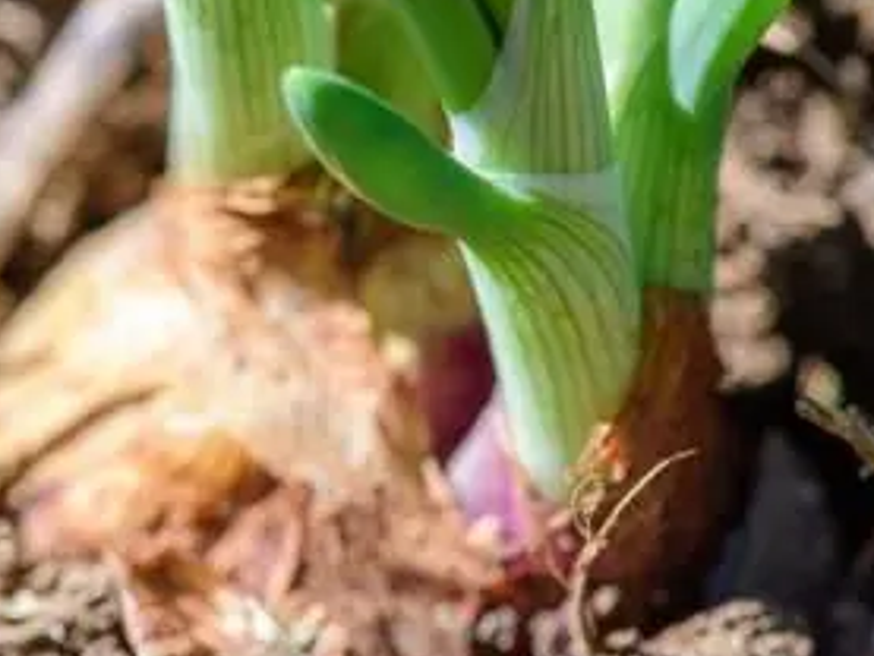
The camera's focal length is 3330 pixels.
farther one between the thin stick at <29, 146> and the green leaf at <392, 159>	The thin stick
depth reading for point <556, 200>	34 centimetres
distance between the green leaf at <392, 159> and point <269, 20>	4 centimetres
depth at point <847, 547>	39 centimetres
